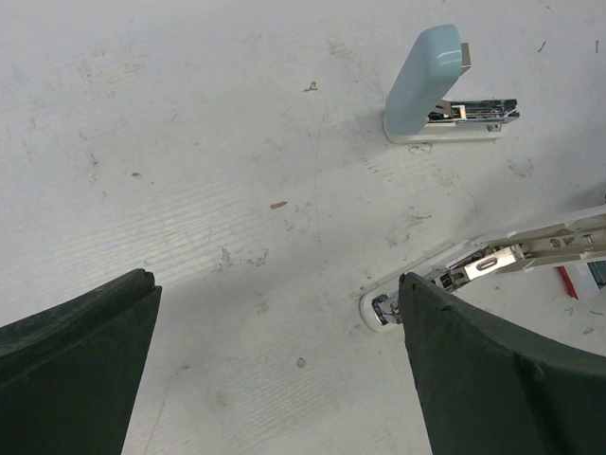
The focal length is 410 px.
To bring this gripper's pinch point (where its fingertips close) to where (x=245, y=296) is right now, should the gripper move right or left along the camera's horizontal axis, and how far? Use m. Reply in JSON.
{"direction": "left", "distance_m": 0.029}

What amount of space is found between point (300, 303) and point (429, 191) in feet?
0.43

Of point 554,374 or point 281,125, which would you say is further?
point 281,125

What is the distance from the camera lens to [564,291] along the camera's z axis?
34.1 cm

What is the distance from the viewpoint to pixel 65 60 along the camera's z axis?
0.868 feet

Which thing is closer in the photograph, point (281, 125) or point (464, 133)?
point (281, 125)

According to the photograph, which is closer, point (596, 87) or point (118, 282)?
point (118, 282)

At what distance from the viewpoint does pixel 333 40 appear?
31.5 cm

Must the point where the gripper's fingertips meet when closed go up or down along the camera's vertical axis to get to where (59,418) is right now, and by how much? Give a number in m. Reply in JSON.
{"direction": "down", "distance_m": 0.022}

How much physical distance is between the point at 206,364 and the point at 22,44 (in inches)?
9.49

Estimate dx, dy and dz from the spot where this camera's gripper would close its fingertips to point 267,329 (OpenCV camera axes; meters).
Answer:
(-0.014, 0.051, 0.129)

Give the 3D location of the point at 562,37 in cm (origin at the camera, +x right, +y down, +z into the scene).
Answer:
(23.2, -16.9, 37.1)

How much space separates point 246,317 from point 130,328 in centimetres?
15.8

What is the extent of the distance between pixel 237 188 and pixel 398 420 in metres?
0.20

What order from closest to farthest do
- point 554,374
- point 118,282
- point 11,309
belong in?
point 554,374, point 118,282, point 11,309

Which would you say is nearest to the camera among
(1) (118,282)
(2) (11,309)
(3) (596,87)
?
(1) (118,282)

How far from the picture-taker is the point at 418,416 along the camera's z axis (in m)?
0.30

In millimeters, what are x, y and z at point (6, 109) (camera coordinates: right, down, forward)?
(-189, -75, 252)

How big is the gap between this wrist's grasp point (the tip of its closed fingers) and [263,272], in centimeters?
13.5

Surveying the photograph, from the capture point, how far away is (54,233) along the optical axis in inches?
9.90

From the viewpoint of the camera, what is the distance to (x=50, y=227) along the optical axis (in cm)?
25.1

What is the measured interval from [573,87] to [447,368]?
1.214 feet

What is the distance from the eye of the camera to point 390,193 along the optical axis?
312mm

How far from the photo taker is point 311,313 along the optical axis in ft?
0.94

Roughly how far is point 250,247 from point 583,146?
305 mm

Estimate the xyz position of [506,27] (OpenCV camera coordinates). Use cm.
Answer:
(17.4, -17.1, 35.7)

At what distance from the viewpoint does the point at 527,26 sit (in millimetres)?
363
